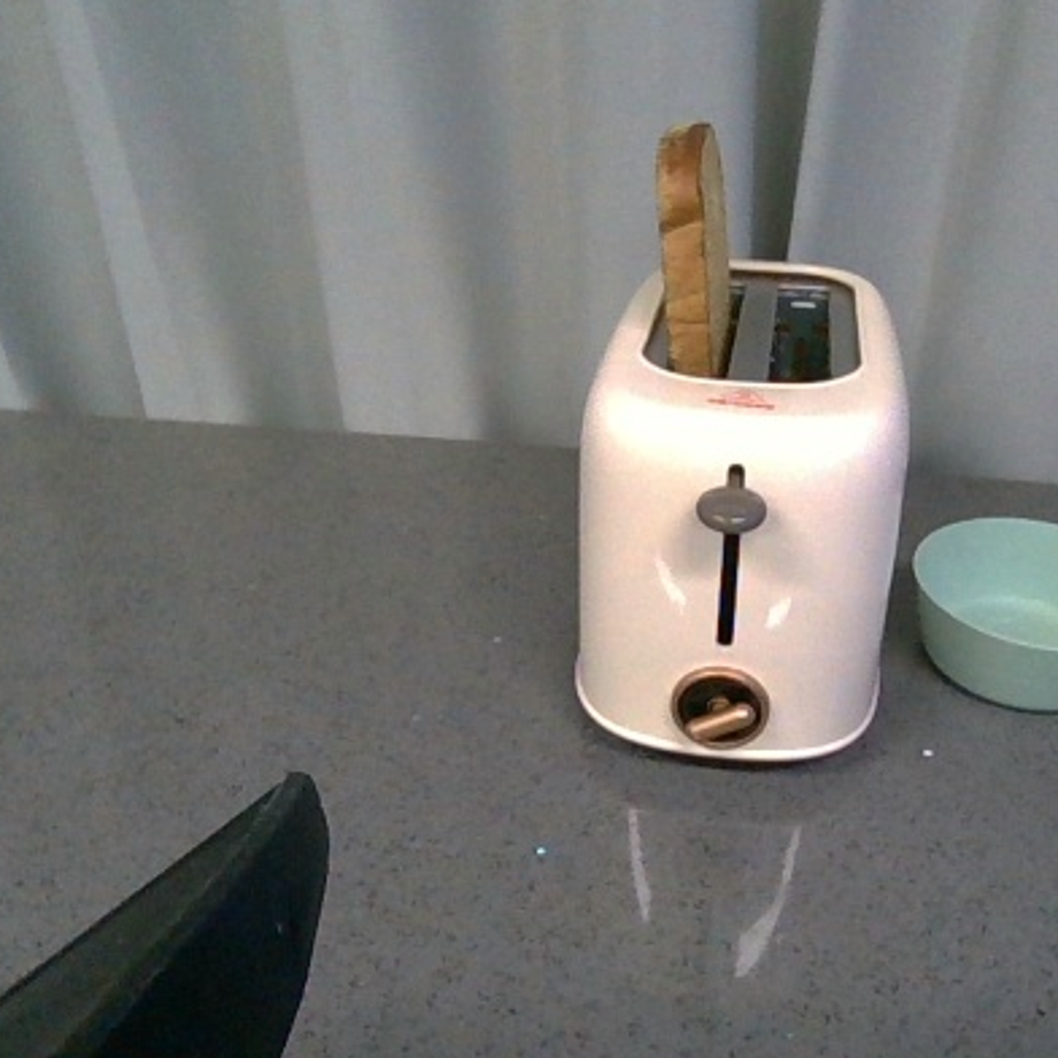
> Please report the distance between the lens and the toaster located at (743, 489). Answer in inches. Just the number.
14.7
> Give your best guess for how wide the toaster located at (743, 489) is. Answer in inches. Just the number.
4.7
